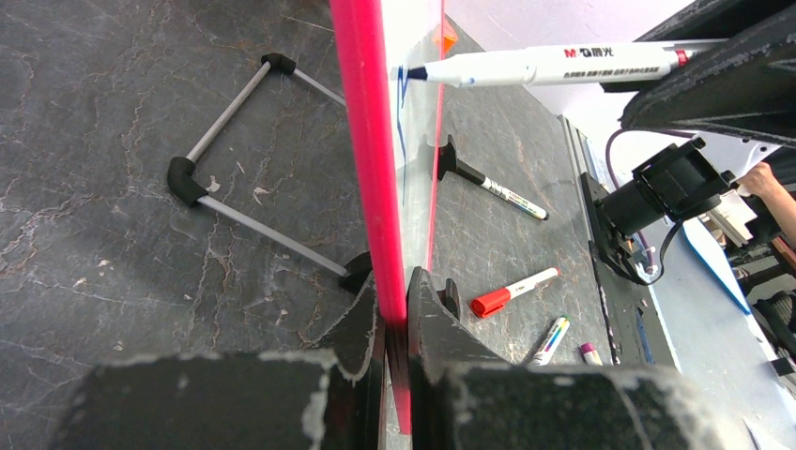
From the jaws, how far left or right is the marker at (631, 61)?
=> I need to move sideways to line up with the marker at (631, 61), and the move is 65 mm to the right.
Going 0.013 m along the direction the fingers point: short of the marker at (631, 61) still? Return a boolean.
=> true
